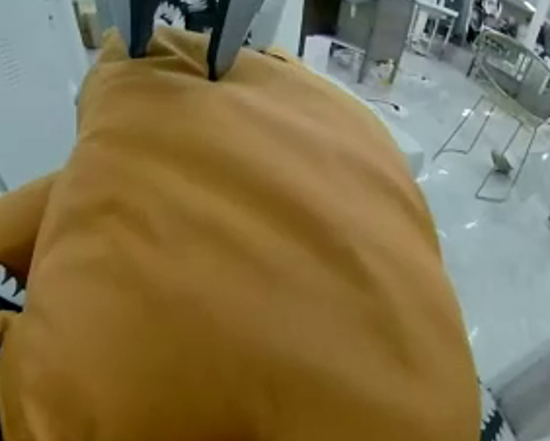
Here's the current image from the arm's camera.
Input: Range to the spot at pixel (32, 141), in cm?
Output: 66.7 cm.
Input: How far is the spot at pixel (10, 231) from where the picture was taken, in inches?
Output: 9.3 in.
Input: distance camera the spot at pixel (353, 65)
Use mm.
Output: 2919 mm.
